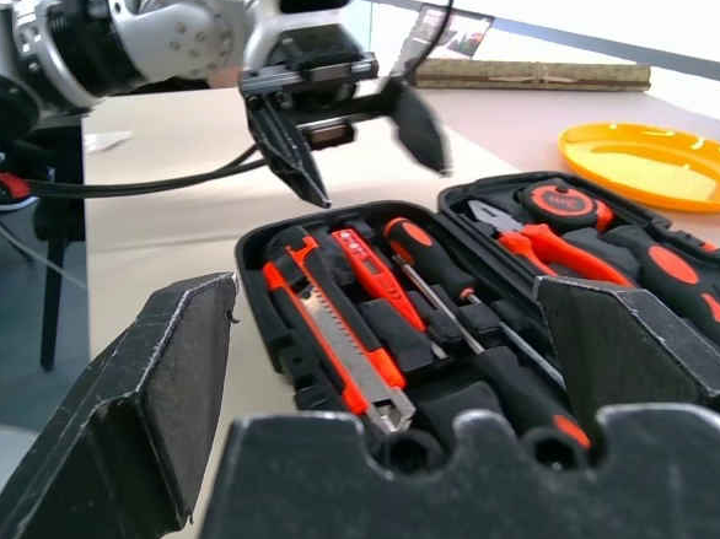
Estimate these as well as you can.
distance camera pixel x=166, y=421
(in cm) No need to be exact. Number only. 6
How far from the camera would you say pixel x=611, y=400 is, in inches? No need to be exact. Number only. 3
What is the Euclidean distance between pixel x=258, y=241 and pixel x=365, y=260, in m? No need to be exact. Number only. 0.07
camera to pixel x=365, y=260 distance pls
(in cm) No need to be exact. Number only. 30
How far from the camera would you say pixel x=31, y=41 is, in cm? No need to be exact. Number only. 28
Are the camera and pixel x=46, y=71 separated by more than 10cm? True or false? True.
